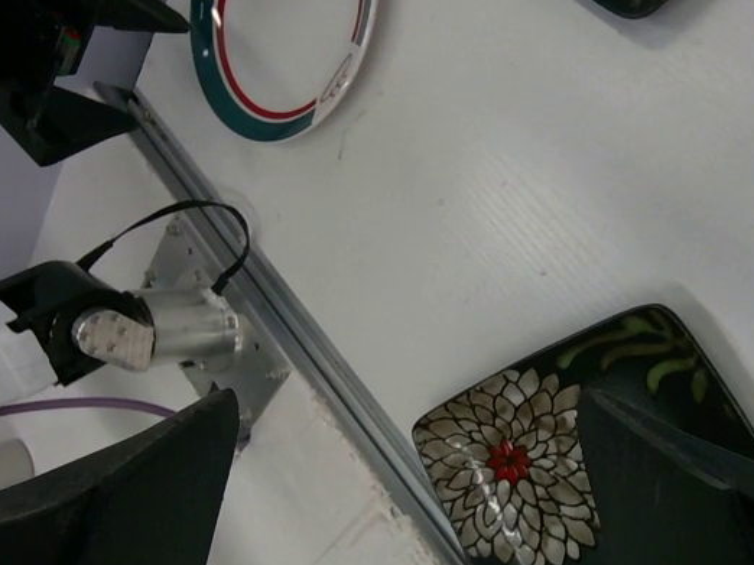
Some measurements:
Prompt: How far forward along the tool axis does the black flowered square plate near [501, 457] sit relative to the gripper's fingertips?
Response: 94 millimetres

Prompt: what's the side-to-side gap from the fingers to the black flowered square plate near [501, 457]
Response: Right 61 millimetres

